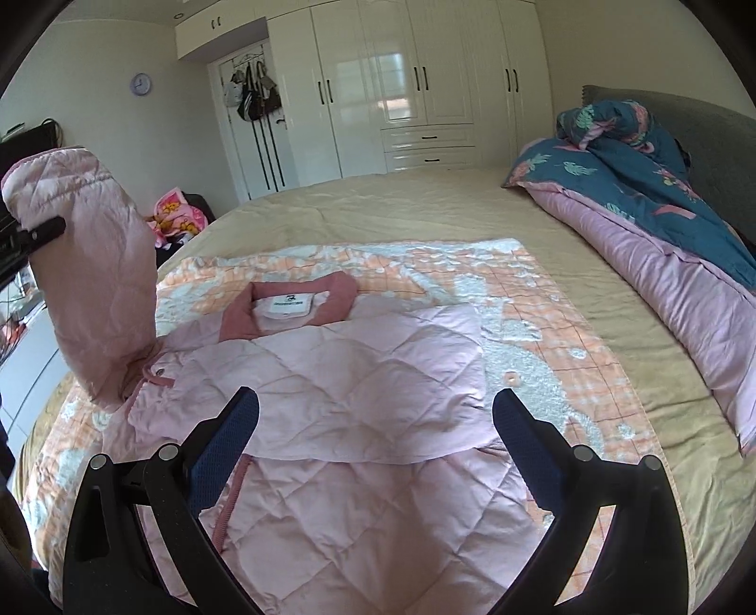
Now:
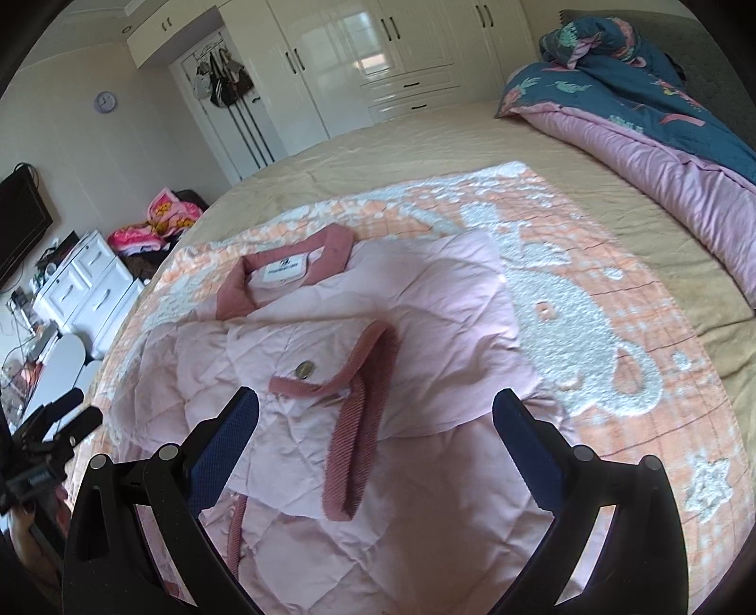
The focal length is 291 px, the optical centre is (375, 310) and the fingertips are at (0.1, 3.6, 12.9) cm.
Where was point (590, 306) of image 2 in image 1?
[551, 379]
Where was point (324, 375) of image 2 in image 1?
[318, 404]
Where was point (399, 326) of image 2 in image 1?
[390, 376]
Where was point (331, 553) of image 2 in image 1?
[310, 551]
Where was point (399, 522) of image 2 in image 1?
[371, 531]
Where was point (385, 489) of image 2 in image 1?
[361, 503]
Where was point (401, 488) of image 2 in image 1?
[375, 503]
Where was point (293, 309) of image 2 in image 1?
[297, 344]
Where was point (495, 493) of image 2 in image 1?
[452, 515]
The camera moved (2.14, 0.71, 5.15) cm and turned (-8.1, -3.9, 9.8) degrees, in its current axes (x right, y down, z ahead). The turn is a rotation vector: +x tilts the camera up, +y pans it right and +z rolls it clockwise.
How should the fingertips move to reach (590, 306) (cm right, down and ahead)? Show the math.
In image 1: (551, 379)
Lens distortion: too large to triangulate
Depth ≈ 23.2 cm
Right of the camera ≈ 21.4 cm
Down from the camera ≈ -0.4 cm
Offset = (right, down, depth) - fingertips = (21.4, -0.4, 23.2) - (0.1, 3.6, 12.9) = (21.3, -4.0, 10.3) cm
Between the fingers? no
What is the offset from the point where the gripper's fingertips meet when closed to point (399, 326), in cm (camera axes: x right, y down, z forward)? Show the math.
In image 1: (390, 376)
Lens distortion: small
Without the rotation = (390, 376) rotated by (8.1, 3.9, -9.8) degrees = (417, 329)
Disparity in x = 417 - 399 = 18 px
Pixels from centre = 417 - 375 = 42 px
Depth = (focal length × move right - pixels from centre × move ahead) / disparity = (291 × 2.14 - 42 × 5.15) / 18 = (622.74 - 216.3) / 18 = 406.44 / 18 = 22.6 cm
Right of the camera = (x - centre x) × depth / focal length = (399 - 375) × 22.6 / 291 = 1.9 cm
Down from the camera = (y - centre y) × depth / focal length = (326 - 310) × 22.6 / 291 = 1.2 cm
Offset = (right, down, depth) - fingertips = (1.9, 1.2, 22.6) - (0.1, 3.6, 12.9) = (1.8, -2.4, 9.7) cm
Between the fingers? no
